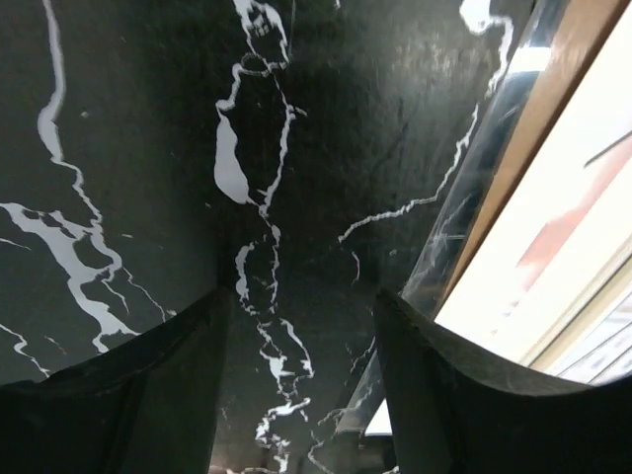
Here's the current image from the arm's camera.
The distance between the lens and the spot at pixel (500, 294) is 160 mm.
The depth gap between the spot at pixel (445, 112) and the farther spot at pixel (626, 279) is 48 mm.
From the lens, the spot at pixel (296, 203) is about 125 mm away.
Between the spot at pixel (560, 348) and the spot at pixel (81, 288), the object deeper in the scene is the spot at pixel (560, 348).
The distance between the lens and the spot at pixel (504, 154) is 120 mm.
The direct distance between the spot at pixel (500, 294) and the spot at pixel (445, 112) works out to 82 mm.
